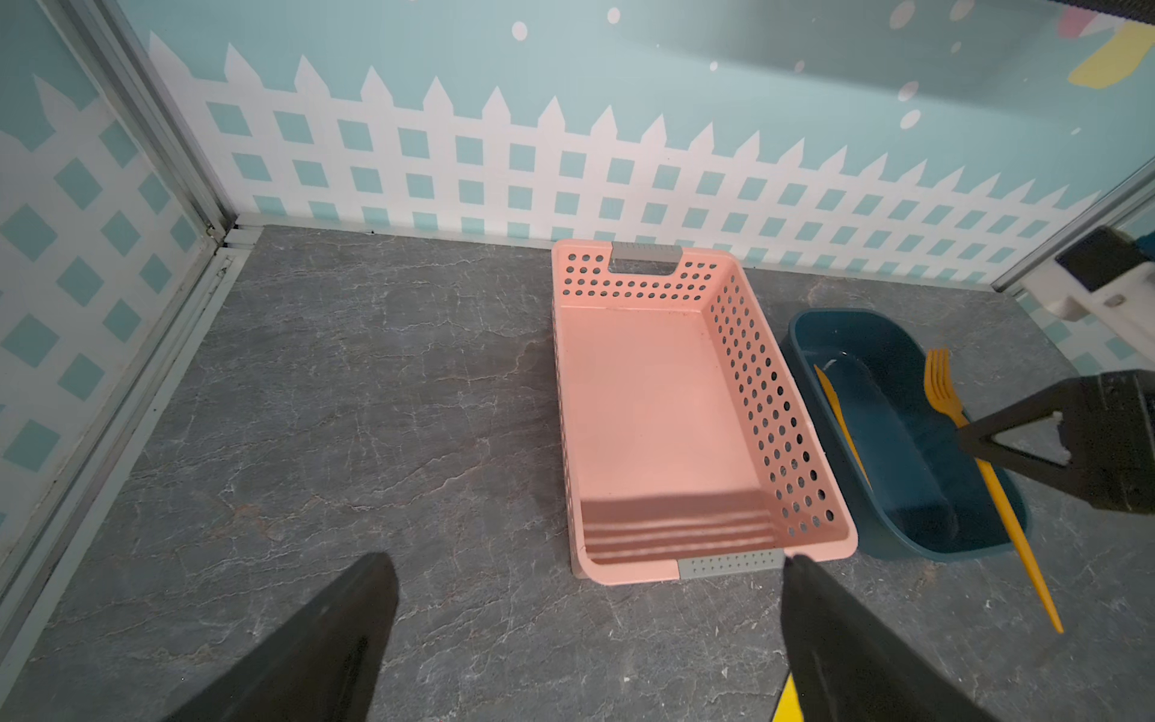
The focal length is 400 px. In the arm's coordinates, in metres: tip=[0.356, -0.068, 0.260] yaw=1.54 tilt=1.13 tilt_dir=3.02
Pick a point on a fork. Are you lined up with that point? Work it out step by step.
Fork: pixel (936, 379)
Spot straight below the gripper: (518, 652)
Gap right in the picture ≈ 0.308 m
Gap up in the picture ≈ 0.159 m
Picture right, in the arm's axes = (cos(yaw), sin(yaw)) = (cos(1.54), sin(1.54)) = (0.031, 1.000)
Picture up, in the arm's axes = (-sin(yaw), cos(yaw)) = (-1.000, 0.031)
Move = gap right · picture right + gap up · picture up = 0.308 · (0.031, 1.000) + 0.159 · (-1.000, 0.031) = (-0.149, 0.313) m
Goal = tip + move = (0.356, -0.068) + (-0.149, 0.313) = (0.207, 0.245) m
Distance to move = √((-0.149)² + 0.313²) = 0.347 m
Lined up (within 0.02 m)? 0.347 ≥ 0.02, so no
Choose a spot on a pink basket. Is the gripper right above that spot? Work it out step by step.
Pink basket: pixel (699, 479)
Spot straight below the gripper: (518, 652)
Gap right in the picture ≈ 0.159 m
Gap up in the picture ≈ 0.125 m
Picture right, in the arm's axes = (cos(yaw), sin(yaw)) = (cos(1.54), sin(1.54)) = (0.031, 1.000)
Picture up, in the arm's axes = (-sin(yaw), cos(yaw)) = (-1.000, 0.031)
Move = gap right · picture right + gap up · picture up = 0.159 · (0.031, 1.000) + 0.125 · (-1.000, 0.031) = (-0.120, 0.163) m
Goal = tip + move = (0.356, -0.068) + (-0.120, 0.163) = (0.236, 0.095) m
Distance to move = √((-0.120)² + 0.163²) = 0.202 m
Lined up (within 0.02 m)? 0.202 ≥ 0.02, so no
